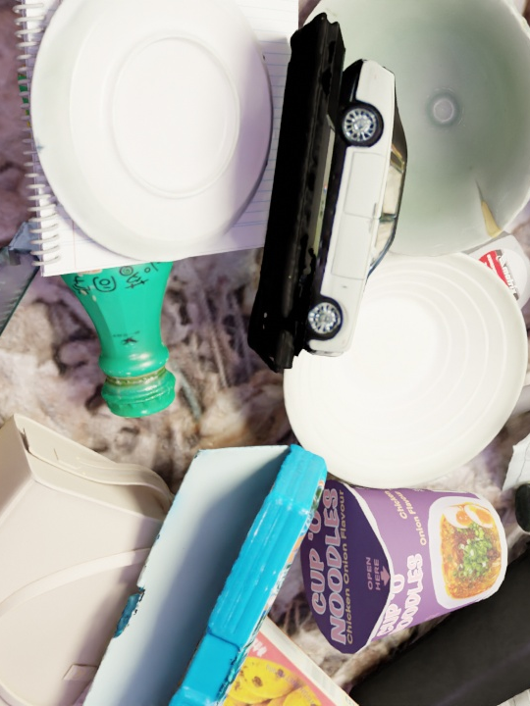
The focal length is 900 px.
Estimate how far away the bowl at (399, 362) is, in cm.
63.1
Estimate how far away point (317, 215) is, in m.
0.486
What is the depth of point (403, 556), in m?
0.603
